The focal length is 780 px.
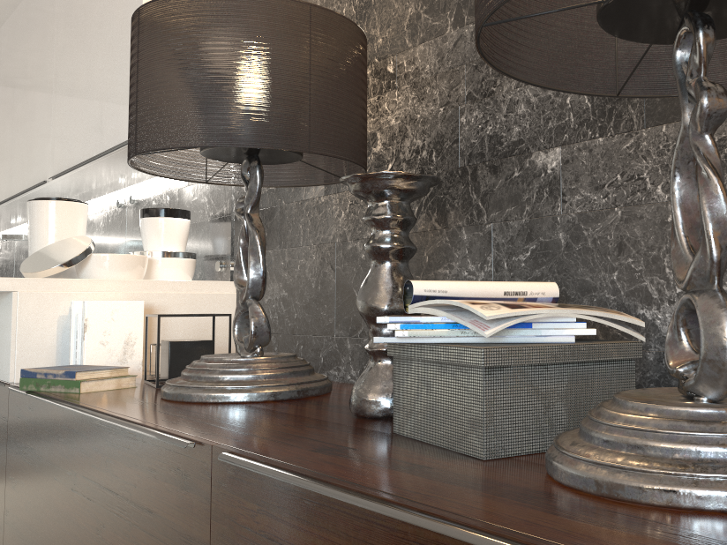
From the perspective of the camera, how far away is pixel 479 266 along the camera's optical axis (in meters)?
1.81

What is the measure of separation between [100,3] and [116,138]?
0.62 meters

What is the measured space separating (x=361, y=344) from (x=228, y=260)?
863mm

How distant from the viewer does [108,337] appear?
8.31 ft

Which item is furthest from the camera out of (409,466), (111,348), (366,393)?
(111,348)

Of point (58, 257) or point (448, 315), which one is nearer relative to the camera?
point (448, 315)

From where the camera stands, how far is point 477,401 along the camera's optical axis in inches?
43.5

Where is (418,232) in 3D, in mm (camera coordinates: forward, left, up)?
(2013, -143, 104)

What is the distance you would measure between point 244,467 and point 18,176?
3.49 m

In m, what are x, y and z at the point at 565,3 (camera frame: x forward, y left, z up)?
(1.27, -0.34, 0.46)

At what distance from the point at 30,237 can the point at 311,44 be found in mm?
1494

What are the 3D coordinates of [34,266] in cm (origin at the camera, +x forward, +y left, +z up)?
(268, 104, 2)

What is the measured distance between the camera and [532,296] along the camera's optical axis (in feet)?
4.75

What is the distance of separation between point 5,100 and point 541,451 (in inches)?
166

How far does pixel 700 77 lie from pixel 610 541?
606 mm

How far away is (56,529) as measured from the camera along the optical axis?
2012mm

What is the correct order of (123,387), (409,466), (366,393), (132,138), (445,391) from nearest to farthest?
1. (409,466)
2. (445,391)
3. (366,393)
4. (132,138)
5. (123,387)

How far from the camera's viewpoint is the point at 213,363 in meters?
1.94

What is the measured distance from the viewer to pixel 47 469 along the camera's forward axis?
2.11 meters

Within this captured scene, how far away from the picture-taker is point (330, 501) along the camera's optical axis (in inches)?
39.3

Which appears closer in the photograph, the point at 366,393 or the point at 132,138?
the point at 366,393

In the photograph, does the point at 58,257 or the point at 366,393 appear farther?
the point at 58,257

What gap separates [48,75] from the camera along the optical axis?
148 inches
